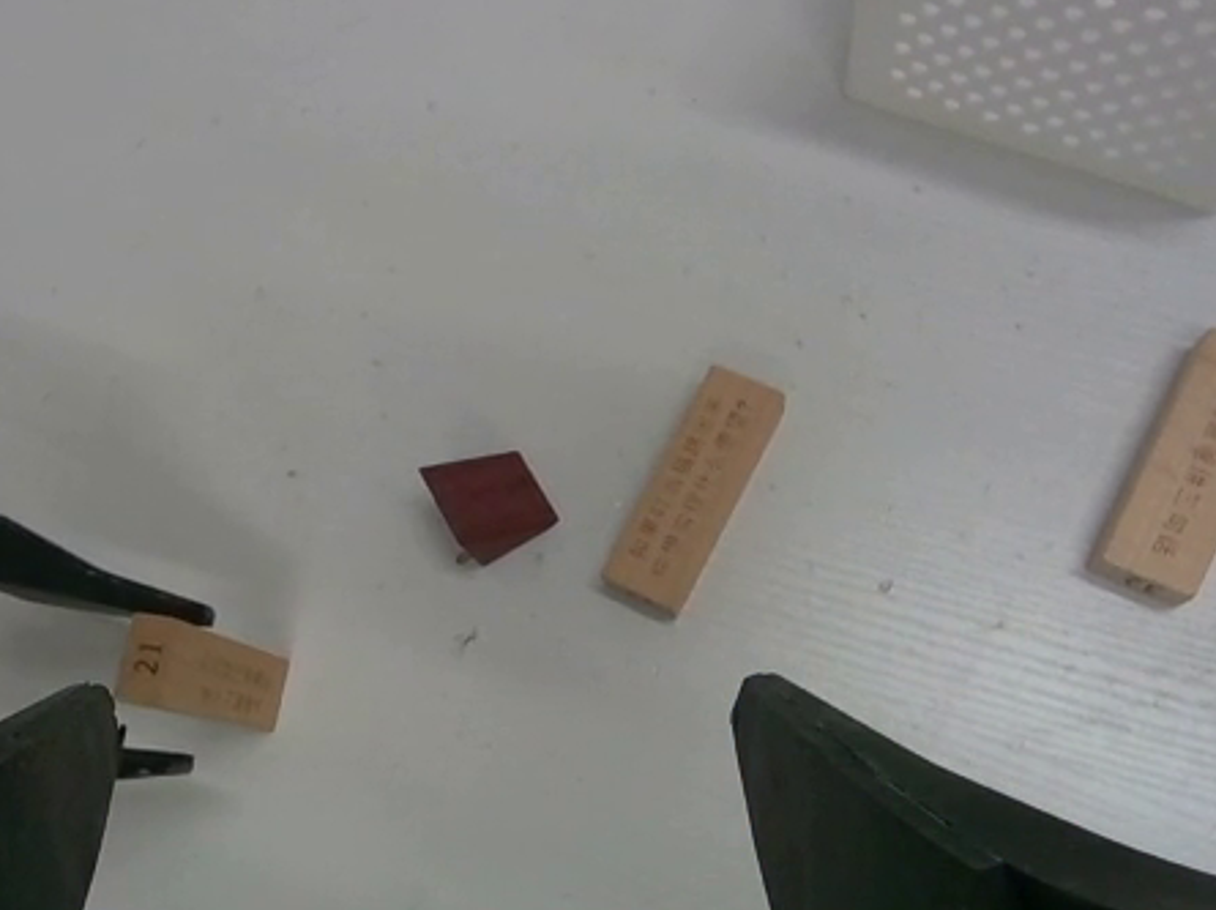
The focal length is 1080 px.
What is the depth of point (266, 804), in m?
0.349
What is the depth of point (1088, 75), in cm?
29.2
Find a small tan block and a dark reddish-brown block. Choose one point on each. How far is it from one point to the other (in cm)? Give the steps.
Small tan block: at (178, 668), depth: about 29.9 cm
Dark reddish-brown block: at (495, 509), depth: about 33.9 cm
Difference across the image: about 10.0 cm
Depth difference = 33.9 - 29.9 = 4.0 cm
Straight-line distance = sqrt(difference across the image^2 + depth difference^2) = sqrt(10.0^2 + 4.0^2) = 10.8 cm
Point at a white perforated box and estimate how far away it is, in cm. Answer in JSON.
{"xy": [1121, 39], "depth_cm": 27.6}
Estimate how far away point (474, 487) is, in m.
0.340
